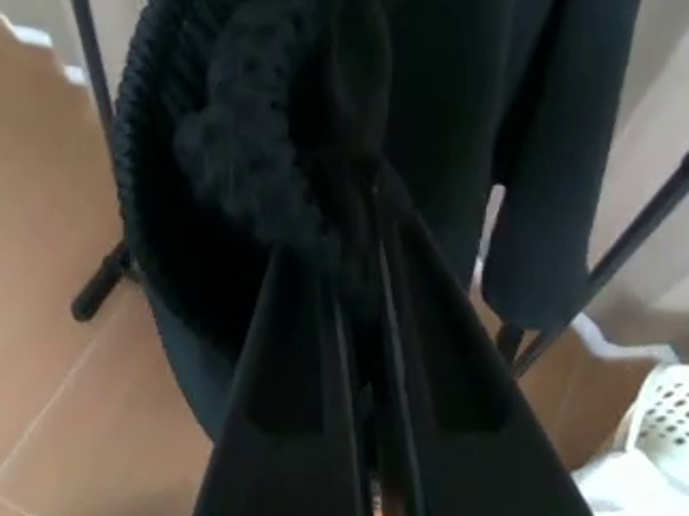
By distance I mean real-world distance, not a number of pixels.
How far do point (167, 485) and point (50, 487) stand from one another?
0.20 m

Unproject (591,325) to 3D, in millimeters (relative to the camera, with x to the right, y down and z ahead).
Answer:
(482, 130, 1380)

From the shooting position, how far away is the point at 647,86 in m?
0.88

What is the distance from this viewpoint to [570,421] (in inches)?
51.25

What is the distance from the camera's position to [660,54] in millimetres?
845

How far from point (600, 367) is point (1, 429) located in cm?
111.0

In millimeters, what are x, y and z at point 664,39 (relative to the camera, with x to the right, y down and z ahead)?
(376, -258, 828)

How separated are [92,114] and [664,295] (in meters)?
1.24

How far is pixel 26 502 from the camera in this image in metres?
1.11

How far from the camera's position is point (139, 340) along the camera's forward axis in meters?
1.28

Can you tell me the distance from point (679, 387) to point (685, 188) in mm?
513

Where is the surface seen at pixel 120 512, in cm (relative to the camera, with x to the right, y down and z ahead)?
(-37.0, 42.2, 112.5)

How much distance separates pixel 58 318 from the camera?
128.7 centimetres

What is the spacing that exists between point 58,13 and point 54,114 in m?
0.23

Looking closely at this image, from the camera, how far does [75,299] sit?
130.7cm

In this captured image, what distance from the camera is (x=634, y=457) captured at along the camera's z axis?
913 millimetres

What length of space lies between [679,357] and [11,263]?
1.31 metres

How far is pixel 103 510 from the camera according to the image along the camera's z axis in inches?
44.15
